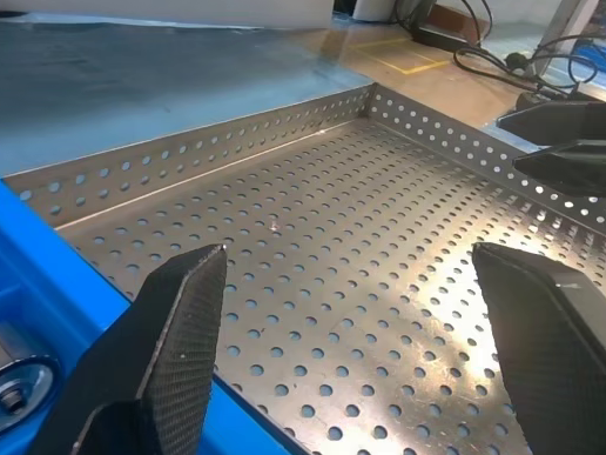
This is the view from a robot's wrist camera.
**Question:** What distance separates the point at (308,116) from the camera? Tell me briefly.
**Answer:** It's 0.429 metres away.

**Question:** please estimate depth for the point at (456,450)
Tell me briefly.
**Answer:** 0.199 metres, roughly.

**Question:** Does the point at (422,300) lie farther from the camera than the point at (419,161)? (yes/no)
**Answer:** No.

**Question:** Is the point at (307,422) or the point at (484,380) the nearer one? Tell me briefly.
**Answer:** The point at (307,422) is the nearer one.

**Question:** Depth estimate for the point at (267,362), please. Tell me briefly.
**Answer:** The camera is 0.209 metres from the point at (267,362).

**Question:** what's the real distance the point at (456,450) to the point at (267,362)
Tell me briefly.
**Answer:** It comes to 0.091 metres.

